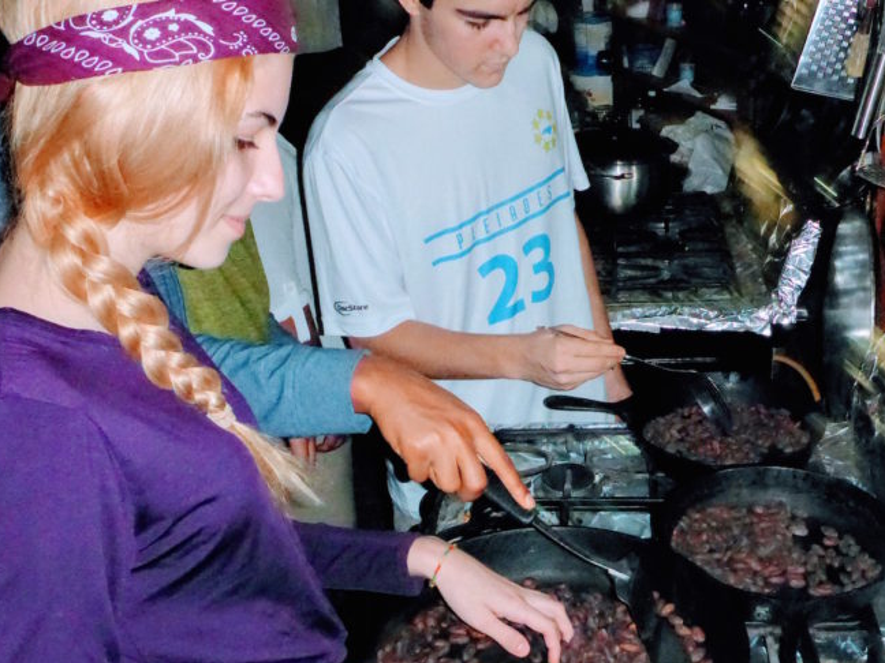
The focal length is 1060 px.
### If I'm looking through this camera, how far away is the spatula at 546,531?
Roughly 4.1 ft.

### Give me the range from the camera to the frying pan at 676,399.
Roughly 5.4 ft.

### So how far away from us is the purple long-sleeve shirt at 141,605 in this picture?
Roughly 2.8 ft.

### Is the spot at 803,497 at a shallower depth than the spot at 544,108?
Yes.

